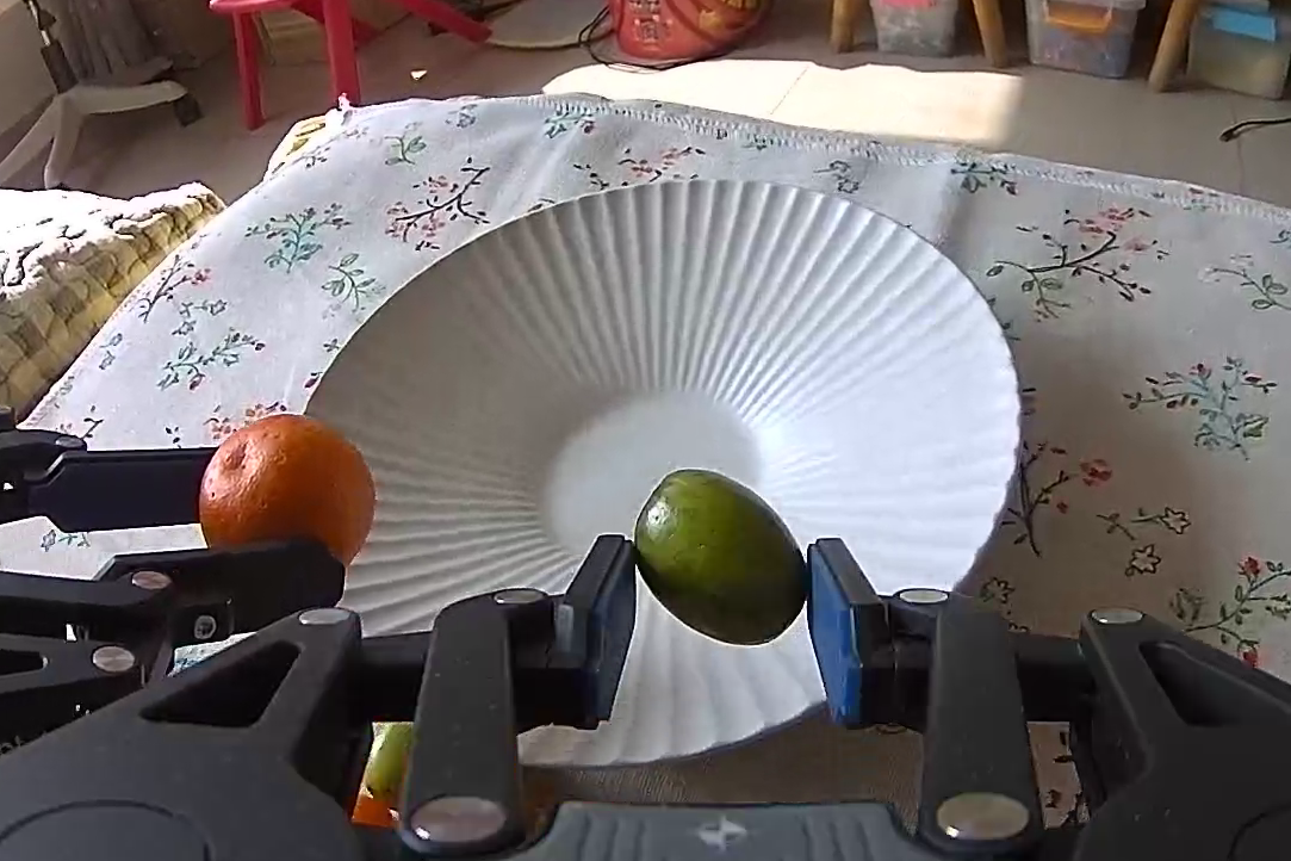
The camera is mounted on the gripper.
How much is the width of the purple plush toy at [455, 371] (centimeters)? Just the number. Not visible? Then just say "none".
none
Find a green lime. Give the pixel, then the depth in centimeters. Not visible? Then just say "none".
[721, 557], 13 centimeters
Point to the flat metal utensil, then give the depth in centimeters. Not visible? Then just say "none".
none
